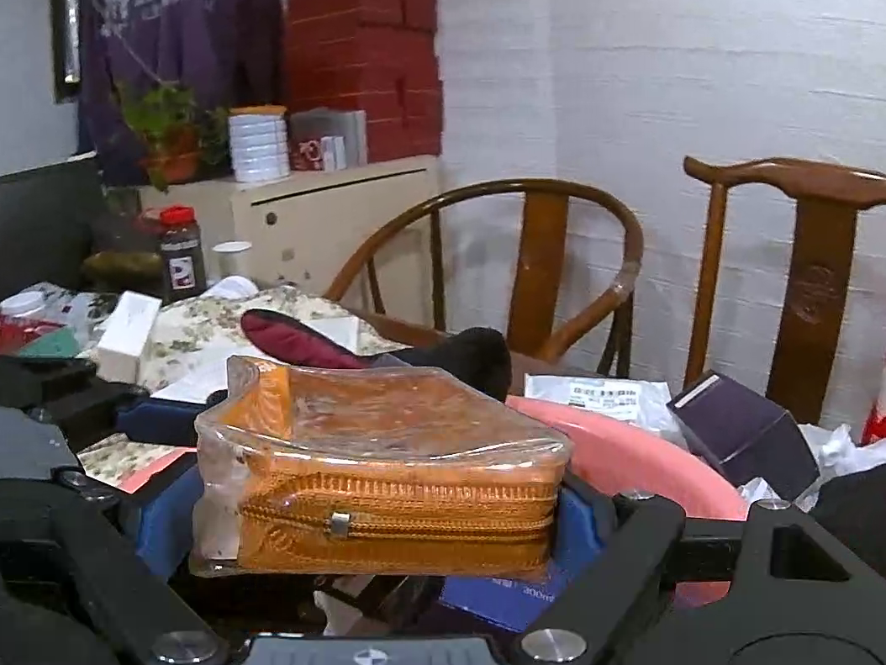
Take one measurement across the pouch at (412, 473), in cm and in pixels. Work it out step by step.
Physical span: about 7.0 cm
Edge pixels: (199, 463), (562, 481)
Span in pixels = sqrt((562 - 199)^2 + (481 - 463)^2) = 363 px
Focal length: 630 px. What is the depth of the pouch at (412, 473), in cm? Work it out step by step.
Depth = focal length * physical span / span in pixels = 630 * 7.0 / 363 = 12.1 cm
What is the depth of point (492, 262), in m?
1.61
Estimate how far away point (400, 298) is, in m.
1.53
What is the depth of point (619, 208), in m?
1.23
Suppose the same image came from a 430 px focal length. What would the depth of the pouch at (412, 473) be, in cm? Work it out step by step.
Depth = focal length * physical span / span in pixels = 430 * 7.0 / 363 = 8.3 cm
